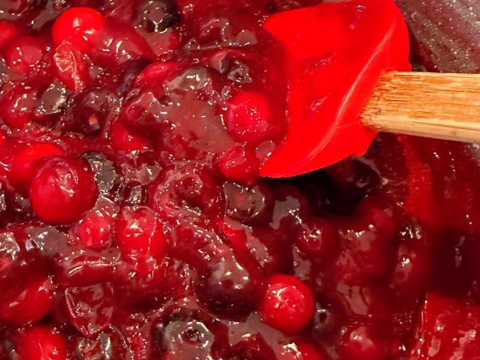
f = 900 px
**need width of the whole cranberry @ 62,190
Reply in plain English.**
The width across the whole cranberry @ 62,190 works out to 1.8 cm.

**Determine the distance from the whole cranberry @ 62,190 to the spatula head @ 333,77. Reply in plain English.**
The direct distance between the whole cranberry @ 62,190 and the spatula head @ 333,77 works out to 7.6 cm.

